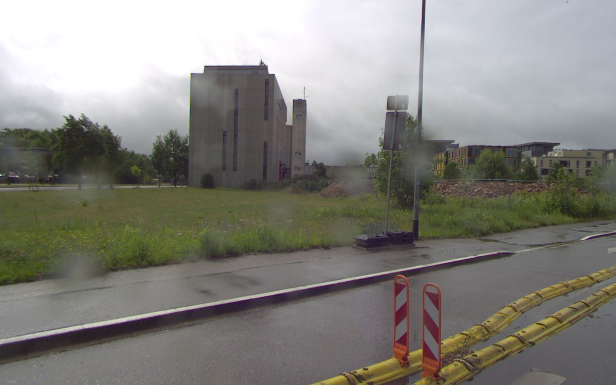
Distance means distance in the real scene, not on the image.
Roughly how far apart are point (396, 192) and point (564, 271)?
1440 cm

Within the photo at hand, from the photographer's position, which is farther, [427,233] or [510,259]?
[427,233]

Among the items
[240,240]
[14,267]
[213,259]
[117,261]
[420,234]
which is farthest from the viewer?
[420,234]

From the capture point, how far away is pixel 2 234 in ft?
32.8

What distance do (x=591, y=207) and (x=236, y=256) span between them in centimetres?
2286

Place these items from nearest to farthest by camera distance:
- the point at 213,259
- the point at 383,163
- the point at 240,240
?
the point at 213,259, the point at 240,240, the point at 383,163

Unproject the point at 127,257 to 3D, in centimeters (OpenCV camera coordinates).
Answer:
(-305, 106, 703)

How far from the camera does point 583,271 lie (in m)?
8.07

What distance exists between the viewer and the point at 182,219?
16.3 meters

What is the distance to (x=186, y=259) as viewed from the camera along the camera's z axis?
739 centimetres

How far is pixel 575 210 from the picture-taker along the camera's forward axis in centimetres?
2170

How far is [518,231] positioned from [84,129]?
2295 inches

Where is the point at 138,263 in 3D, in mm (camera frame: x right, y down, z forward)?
(-2800, 1121, 6870)

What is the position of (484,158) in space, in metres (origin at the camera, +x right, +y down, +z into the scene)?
(32.21, -5.91, 77.99)

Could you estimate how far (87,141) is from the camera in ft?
188

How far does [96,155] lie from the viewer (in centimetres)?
6029

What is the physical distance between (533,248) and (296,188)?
54.9 meters

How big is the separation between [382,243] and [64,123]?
60838mm

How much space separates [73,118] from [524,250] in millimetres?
62463

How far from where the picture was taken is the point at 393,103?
10.1 metres

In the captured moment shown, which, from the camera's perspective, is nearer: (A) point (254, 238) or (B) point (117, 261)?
(B) point (117, 261)

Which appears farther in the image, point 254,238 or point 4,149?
point 4,149

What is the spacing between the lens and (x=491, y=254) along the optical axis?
9.75m
